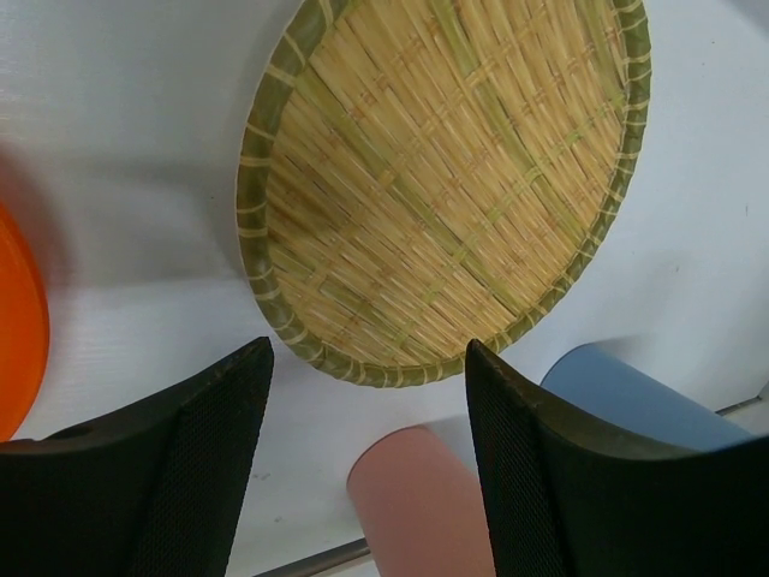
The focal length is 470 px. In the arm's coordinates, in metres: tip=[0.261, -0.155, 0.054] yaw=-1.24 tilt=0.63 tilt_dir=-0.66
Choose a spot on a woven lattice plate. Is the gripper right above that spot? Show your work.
Woven lattice plate: pixel (441, 149)
Where the gripper would land: (325, 301)
Gap right in the picture ≈ 0.053 m
Gap up in the picture ≈ 0.046 m
Picture right, in the arm's axes = (cos(yaw), sin(yaw)) = (cos(-1.24), sin(-1.24)) = (0.325, -0.946)
Picture up, in the arm's axes = (-sin(yaw), cos(yaw)) = (0.946, 0.325)
Move = gap right × picture right + gap up × picture up = 0.053 × (0.325, -0.946) + 0.046 × (0.946, 0.325) = (0.061, -0.035) m
Target = tip + move = (0.261, -0.155) + (0.061, -0.035) = (0.322, -0.190) m
Distance to move = √(0.061² + (-0.035)²) = 0.070 m
Lined up (within 0.02 m)? 0.070 ≥ 0.02, so no
